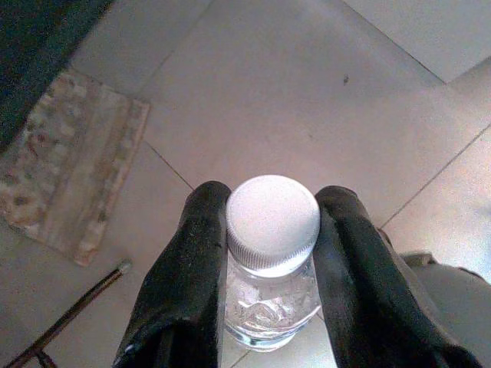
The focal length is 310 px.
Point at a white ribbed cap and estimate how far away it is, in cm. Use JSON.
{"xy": [273, 215], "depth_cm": 8.3}
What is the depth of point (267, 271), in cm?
8.4
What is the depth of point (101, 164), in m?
0.73
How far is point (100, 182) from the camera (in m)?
0.74
